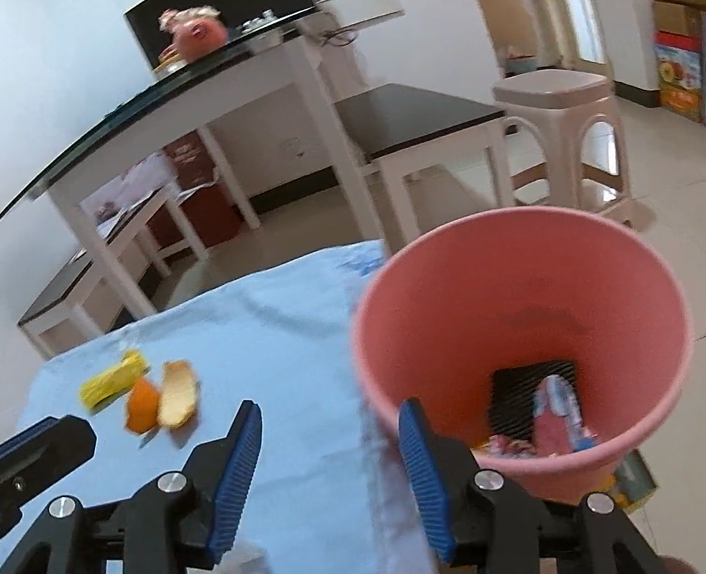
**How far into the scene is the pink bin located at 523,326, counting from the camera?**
0.34 m

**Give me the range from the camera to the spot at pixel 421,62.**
1.56 m

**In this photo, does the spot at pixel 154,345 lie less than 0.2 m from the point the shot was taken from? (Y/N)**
N

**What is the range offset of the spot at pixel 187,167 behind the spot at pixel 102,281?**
0.22 m

